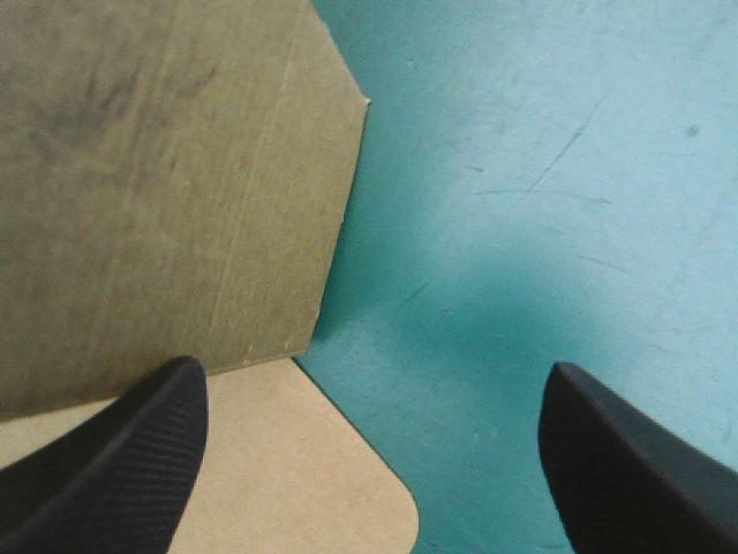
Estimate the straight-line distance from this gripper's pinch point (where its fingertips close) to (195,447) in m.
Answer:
0.037

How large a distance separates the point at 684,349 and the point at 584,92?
0.096 meters

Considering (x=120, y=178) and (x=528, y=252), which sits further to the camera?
(x=528, y=252)

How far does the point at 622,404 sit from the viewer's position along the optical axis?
0.100m

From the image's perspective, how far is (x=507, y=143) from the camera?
0.212 metres

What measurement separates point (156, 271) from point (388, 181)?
0.418ft

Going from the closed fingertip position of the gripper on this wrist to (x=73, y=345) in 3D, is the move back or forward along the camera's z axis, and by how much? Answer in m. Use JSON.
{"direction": "back", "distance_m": 0.029}

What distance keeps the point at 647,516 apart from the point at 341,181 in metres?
0.152

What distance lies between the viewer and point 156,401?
97 millimetres

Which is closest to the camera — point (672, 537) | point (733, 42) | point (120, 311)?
point (672, 537)

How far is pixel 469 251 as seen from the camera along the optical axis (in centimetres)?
21.4

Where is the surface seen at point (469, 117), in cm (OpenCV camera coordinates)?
(3.9, -5.0, 21.5)

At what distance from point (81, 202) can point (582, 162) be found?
0.560ft

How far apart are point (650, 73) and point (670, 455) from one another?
0.158m

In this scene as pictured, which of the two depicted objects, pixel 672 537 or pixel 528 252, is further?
pixel 528 252

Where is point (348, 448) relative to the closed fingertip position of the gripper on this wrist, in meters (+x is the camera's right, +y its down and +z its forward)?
(-0.009, 0.045, 0.101)

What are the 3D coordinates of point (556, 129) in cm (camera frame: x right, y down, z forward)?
(6.9, -4.4, 20.8)

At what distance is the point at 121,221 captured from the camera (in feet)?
0.315

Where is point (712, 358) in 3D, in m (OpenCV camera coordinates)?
(0.116, 0.037, 0.194)

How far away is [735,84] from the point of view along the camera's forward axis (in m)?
0.194

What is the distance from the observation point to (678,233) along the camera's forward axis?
0.648 ft

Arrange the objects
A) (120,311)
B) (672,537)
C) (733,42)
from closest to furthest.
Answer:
(672,537) < (120,311) < (733,42)

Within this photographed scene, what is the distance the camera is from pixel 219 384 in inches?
9.27

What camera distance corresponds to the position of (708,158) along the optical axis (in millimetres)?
196

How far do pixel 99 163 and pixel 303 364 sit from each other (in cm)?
15.4

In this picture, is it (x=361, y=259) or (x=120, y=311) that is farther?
(x=361, y=259)

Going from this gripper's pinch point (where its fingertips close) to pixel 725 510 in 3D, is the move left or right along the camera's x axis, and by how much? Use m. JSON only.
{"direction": "right", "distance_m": 0.042}
